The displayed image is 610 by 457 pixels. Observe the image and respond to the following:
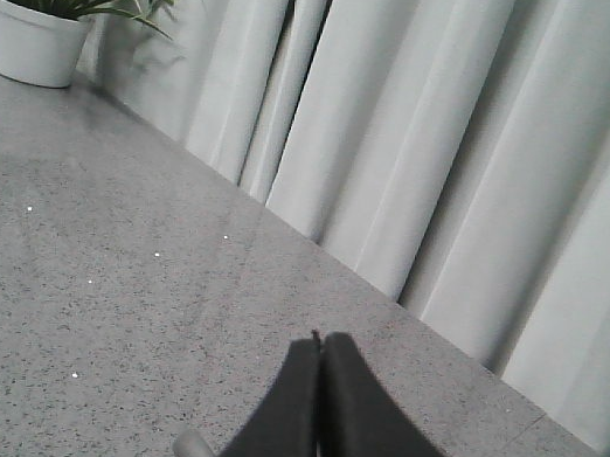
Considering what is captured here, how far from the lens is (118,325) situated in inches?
19.72

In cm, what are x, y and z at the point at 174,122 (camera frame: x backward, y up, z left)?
(-103.5, 19.1, 23.3)

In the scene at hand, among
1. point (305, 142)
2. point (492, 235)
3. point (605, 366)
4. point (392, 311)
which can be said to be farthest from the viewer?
point (305, 142)

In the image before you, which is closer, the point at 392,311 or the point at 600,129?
the point at 600,129

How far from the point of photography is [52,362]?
43.6 cm

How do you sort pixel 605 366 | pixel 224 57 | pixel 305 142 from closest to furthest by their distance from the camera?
pixel 605 366 → pixel 305 142 → pixel 224 57

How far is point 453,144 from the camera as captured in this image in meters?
0.680

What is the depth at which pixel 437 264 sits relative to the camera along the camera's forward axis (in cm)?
71.3

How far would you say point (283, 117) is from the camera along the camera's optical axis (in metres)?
0.850

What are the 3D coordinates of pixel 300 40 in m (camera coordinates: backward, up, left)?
(-0.817, 0.268, 0.006)

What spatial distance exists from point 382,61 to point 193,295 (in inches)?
16.03

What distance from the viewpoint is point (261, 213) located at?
851 millimetres

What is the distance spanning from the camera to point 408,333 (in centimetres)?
66.5

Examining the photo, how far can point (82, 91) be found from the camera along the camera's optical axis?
3.654 feet

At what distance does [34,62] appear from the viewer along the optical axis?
3.322ft

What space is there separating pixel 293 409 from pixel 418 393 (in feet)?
1.669

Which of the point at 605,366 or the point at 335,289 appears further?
the point at 335,289

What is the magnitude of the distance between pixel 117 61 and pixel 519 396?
0.941 m

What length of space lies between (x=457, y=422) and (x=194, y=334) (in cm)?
25.9

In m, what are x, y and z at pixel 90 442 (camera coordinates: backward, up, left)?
(-0.382, -0.139, 0.139)

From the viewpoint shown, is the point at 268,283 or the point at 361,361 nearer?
the point at 361,361

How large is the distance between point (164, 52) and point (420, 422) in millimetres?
800

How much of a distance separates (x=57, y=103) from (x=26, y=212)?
0.437 metres
